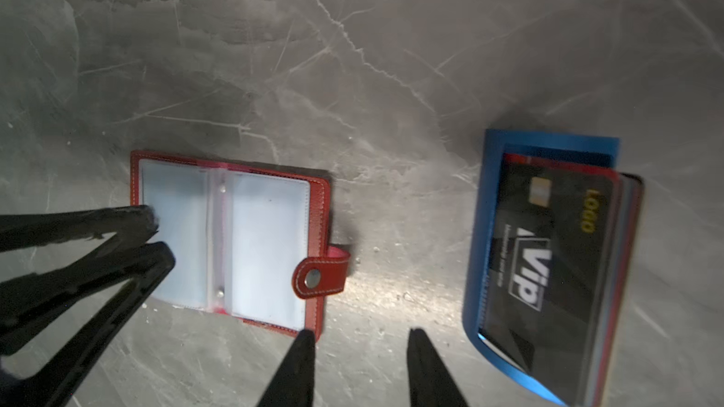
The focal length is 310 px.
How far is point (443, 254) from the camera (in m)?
0.18
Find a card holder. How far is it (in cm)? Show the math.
Position in the image: (244, 219)
Opposite edges: (222, 313), (246, 166)
Size in the image = sqrt((246 - 222)^2 + (313 - 166)^2) = 149 px
True size ≈ 10.4 cm
Depth = focal length * true size / size in the image = 310 * 10.4 / 149 = 21.6 cm
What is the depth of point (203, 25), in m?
0.21
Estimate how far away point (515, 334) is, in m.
0.14
